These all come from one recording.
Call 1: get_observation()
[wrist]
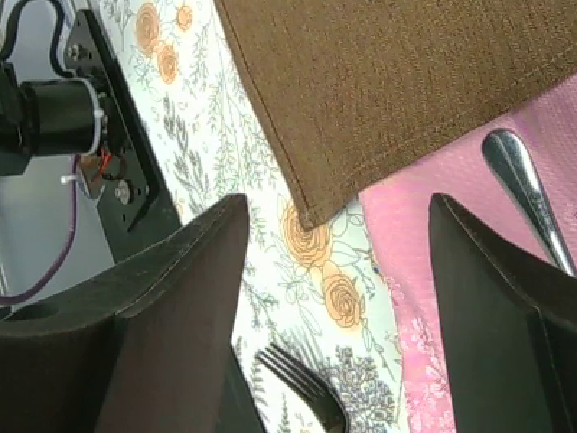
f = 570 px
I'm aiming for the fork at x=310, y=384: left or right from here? left
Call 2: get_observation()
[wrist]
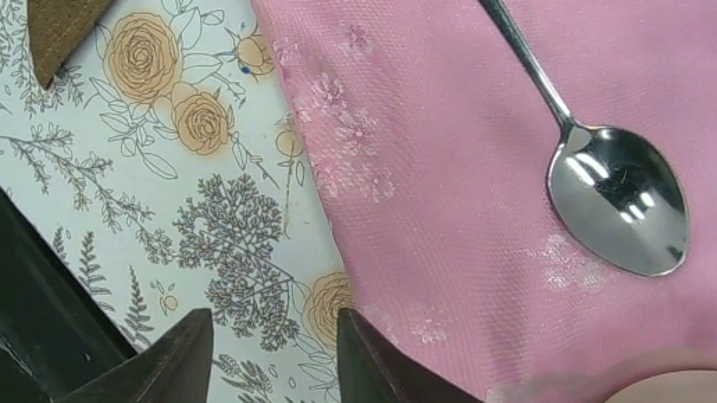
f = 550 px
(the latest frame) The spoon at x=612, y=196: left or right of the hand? right
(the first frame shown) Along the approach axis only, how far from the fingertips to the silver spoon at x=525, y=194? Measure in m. 0.034m
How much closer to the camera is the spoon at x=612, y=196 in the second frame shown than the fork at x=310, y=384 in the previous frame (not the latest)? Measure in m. 0.126m
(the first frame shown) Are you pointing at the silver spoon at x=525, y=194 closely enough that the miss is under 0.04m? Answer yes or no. no
